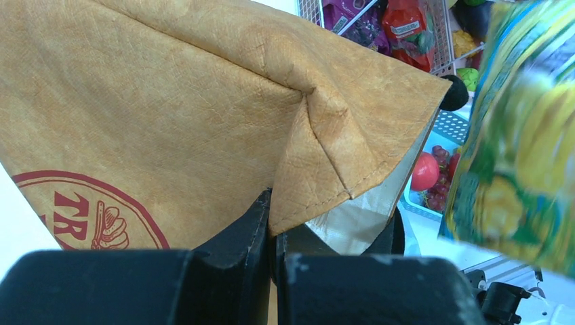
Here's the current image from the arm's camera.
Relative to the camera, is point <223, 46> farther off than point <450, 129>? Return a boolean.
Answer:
False
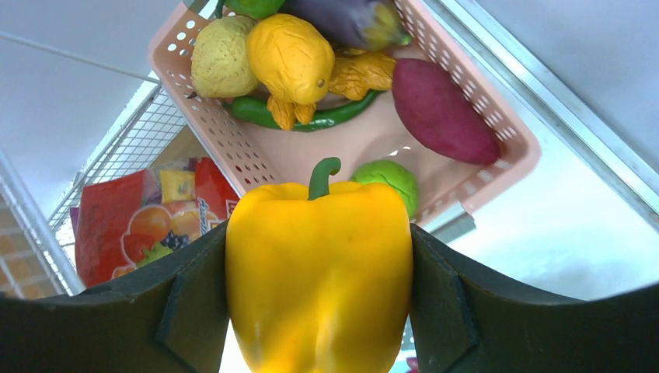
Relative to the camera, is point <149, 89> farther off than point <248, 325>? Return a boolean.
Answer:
True
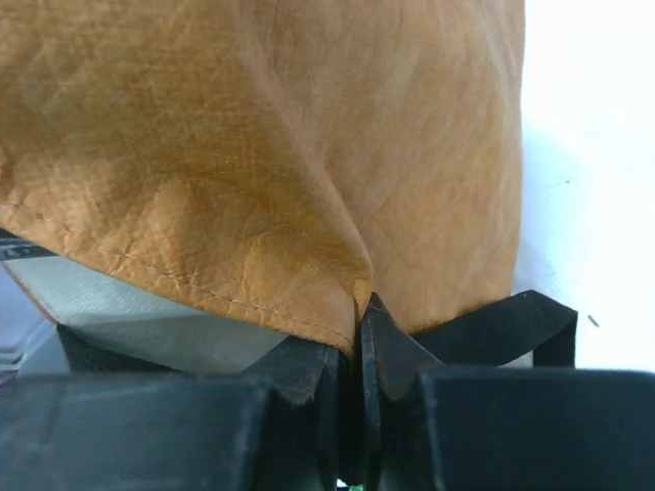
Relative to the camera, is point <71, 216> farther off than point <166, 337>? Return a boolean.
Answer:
False
